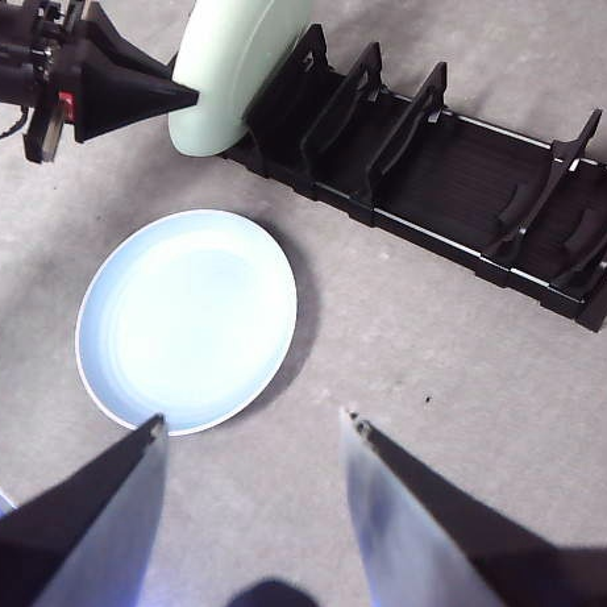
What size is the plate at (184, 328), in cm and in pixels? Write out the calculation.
True size ≈ 19.3 cm
Opposite edges: (169, 429), (203, 209)
Size in pixels = √((203 − 169)² + (429 − 209)²) = 223 px
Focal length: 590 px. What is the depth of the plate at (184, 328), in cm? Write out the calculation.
Depth = focal length × true size ÷ size in pixels = 590 × 19.3 ÷ 223 = 51.1 cm
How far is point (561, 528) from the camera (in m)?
0.38
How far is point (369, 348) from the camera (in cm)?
46.0
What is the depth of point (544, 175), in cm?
44.7
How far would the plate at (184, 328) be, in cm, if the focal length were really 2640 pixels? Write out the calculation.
Depth = focal length × true size ÷ size in pixels = 2640 × 19.3 ÷ 223 = 228.5 cm
